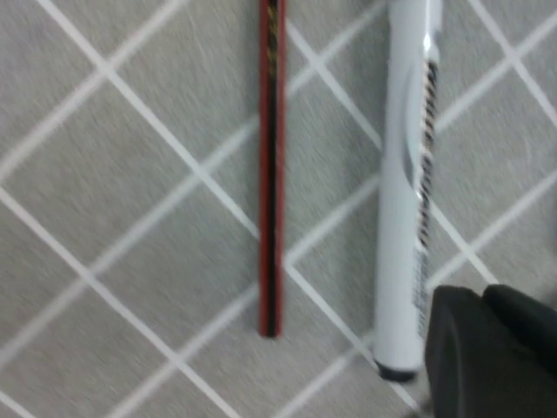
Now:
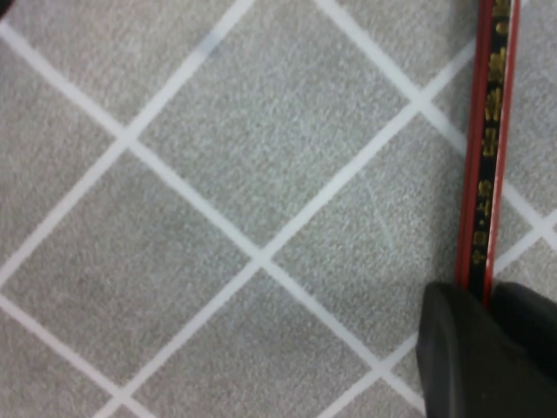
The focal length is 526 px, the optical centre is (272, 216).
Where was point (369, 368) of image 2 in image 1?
[192, 172]
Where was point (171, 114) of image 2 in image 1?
out of view
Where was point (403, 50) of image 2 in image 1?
out of view
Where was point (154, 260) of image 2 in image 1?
[24, 67]
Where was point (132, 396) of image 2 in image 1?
[0, 182]
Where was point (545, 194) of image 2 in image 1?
[319, 44]
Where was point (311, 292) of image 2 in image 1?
[148, 105]
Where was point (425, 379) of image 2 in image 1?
on the gripper
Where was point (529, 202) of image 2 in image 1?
[308, 49]
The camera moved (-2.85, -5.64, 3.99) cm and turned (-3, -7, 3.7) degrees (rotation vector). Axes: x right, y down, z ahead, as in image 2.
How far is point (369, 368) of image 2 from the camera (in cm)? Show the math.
In image 1: (192, 172)
Lens distortion: small
Corrected for the turn = (192, 172) rotated by (3, 7, -3.7) degrees = (253, 148)
Shift in y = 148 - 368 = -220 px
Pixels from centre = 148 - 216 = -68 px
Depth = (focal length * move down - pixels from centre * move ahead) / shift = (526 * (-5.64) - (-68) * 3.99) / (-220) = (-2966.64 - (-271.32)) / (-220) = -2695.32 / (-220) = 12.3 cm
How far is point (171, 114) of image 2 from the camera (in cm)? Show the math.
In image 1: out of view, so can't triangulate
Depth by eye: about 11.0 cm
